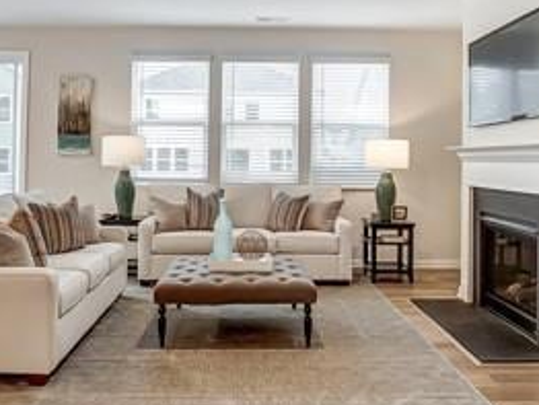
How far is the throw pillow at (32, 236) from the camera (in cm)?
419.9
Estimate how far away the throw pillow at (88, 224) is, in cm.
563.7
